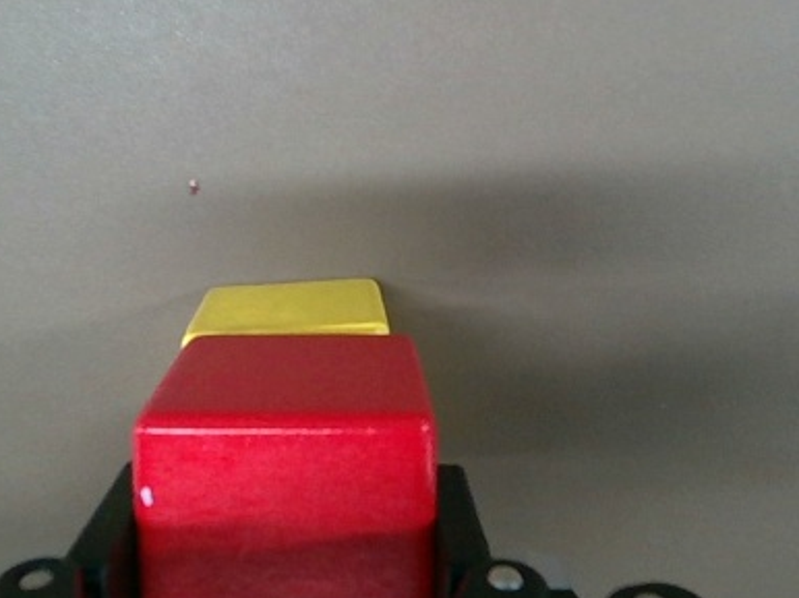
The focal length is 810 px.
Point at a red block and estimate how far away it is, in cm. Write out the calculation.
Position in the image: (282, 447)
Edges: (137, 512), (433, 512)
Apparent size = 433 - 137 = 296 px
True size ≈ 5.1 cm
Distance = focal length * true size / apparent size = 810 * 5.1 / 296 = 14.0 cm
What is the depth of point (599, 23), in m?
0.230
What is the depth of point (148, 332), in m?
0.239
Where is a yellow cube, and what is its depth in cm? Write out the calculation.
Position in the image: (346, 307)
Edges: (196, 315), (384, 305)
Apparent size = sqrt((384 - 196)^2 + (315 - 305)^2) = 188 px
True size ≈ 5.0 cm
Distance = focal length * true size / apparent size = 810 * 5.0 / 188 = 21.5 cm
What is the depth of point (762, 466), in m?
0.251
